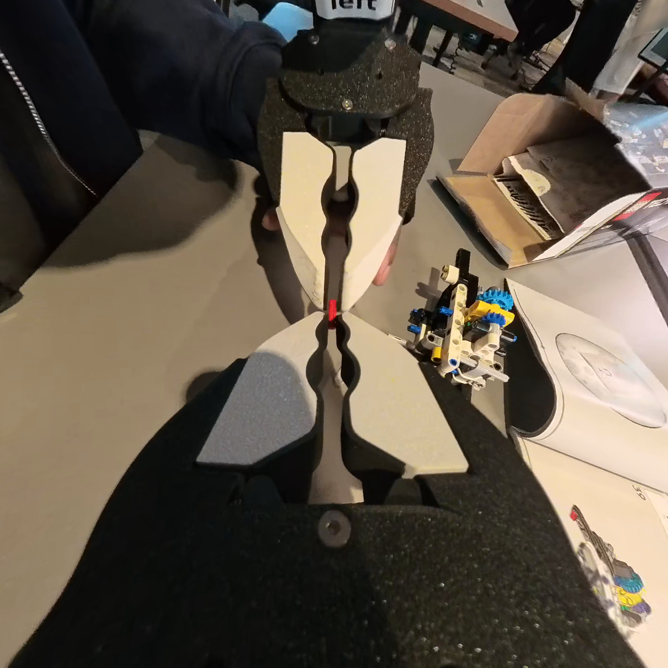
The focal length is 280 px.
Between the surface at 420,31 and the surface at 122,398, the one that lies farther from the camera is the surface at 420,31.
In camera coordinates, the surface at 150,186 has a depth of 0.223 meters.
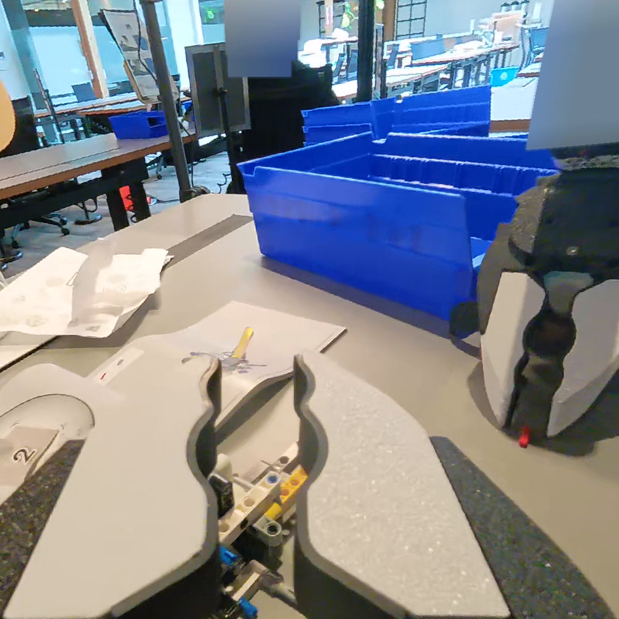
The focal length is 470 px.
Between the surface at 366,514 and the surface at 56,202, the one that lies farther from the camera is the surface at 56,202.
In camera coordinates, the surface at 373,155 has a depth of 0.667 meters.
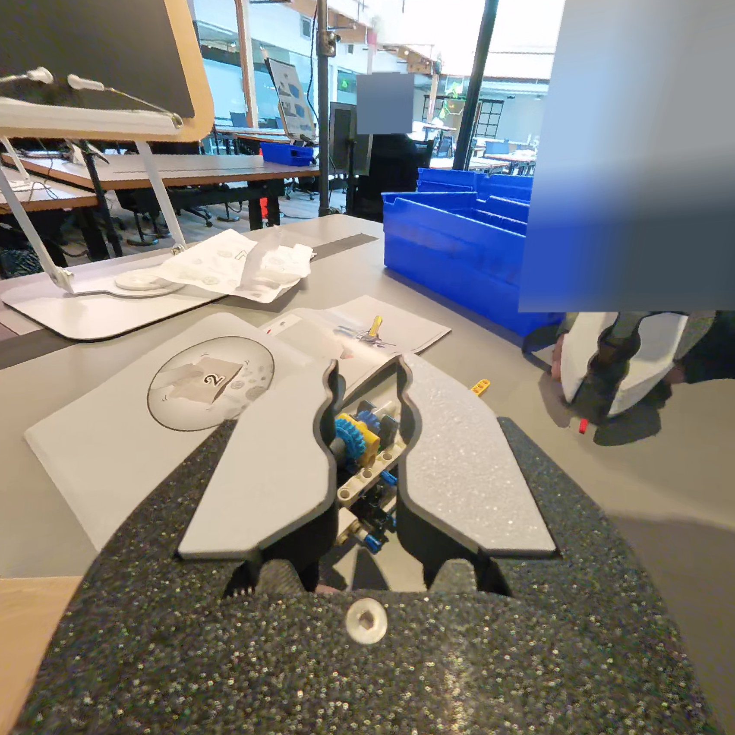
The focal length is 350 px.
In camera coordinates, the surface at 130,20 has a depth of 0.376 meters.
